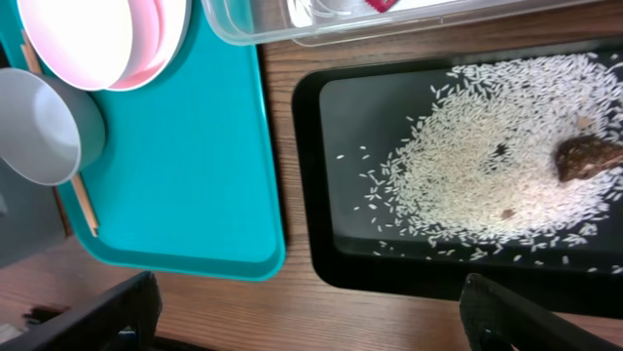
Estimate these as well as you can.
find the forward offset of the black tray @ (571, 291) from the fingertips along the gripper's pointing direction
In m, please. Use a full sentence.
Ignoring sideways offset, the black tray is ahead of the fingertips along the gripper's pointing direction by 0.114 meters.
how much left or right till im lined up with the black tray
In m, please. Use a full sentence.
I need to move sideways to line up with the black tray, and the move is 0.204 meters to the right.
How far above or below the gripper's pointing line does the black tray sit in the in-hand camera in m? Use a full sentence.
Looking through the wrist camera, the vertical separation between the gripper's forward line and the black tray is 0.113 meters down.
